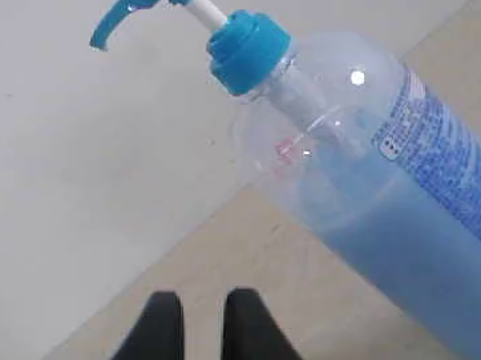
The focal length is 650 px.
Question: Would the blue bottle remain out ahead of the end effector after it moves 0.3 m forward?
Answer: No

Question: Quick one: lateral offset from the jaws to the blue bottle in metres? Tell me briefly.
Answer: The off-center distance of the blue bottle from the gripper centerline is 0.059 m right.

